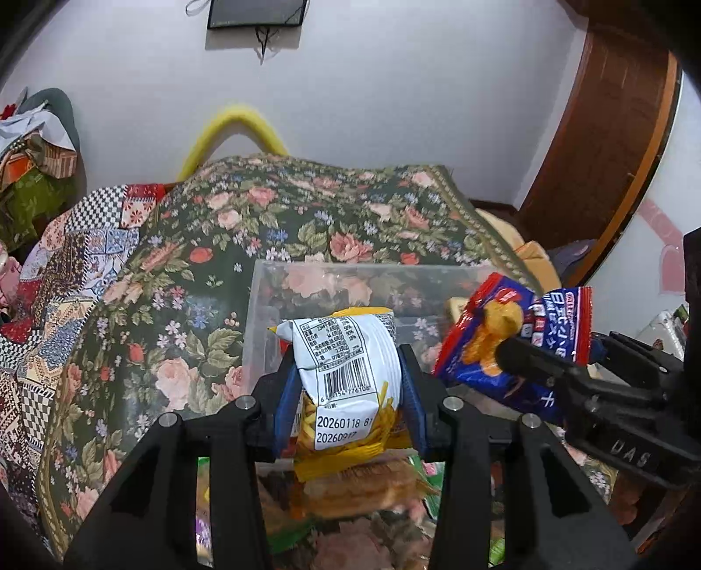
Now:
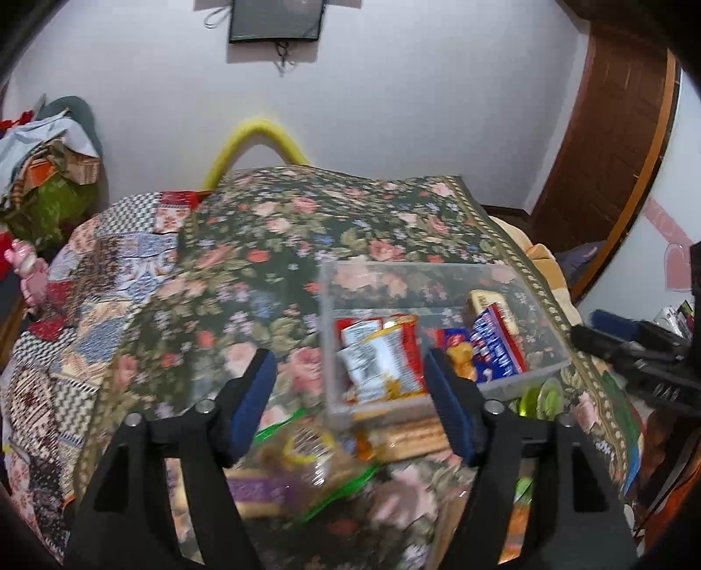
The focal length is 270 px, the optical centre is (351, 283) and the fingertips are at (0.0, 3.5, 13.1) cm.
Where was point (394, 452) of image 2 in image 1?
[335, 508]
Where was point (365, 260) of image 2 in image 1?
[322, 260]
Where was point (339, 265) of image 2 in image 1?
[290, 266]
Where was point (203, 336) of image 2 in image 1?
[135, 349]
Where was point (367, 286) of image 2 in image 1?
[322, 290]
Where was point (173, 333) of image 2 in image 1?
[109, 343]
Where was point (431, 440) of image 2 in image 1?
[381, 497]
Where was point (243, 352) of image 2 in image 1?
[175, 369]
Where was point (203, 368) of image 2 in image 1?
[132, 386]
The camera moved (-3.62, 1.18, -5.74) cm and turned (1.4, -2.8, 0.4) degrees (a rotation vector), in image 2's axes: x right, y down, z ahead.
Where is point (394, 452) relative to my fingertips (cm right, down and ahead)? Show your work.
Match in image 1: (335, 508)
Lens distortion: too large to triangulate
Estimated depth ~ 18.0 cm
Right of the camera ~ 3.4 cm
Down from the camera ~ 13.3 cm
From the fingertips = (right, down, depth) - fingertips = (3.4, 13.3, 18.0) - (0.0, 3.5, 13.1) = (3.4, 9.8, 4.9) cm
Between the fingers? no
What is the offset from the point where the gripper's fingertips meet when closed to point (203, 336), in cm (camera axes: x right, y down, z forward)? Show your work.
Match in image 1: (135, 349)
Lens distortion: too large to triangulate
Estimated depth ~ 25.3 cm
Right of the camera ~ -15.8 cm
Down from the camera ~ 5.7 cm
From the fingertips = (right, down, depth) - fingertips = (-15.8, 5.7, 25.3) - (0.0, 3.5, 13.1) = (-15.8, 2.2, 12.2) cm
Between the fingers? no
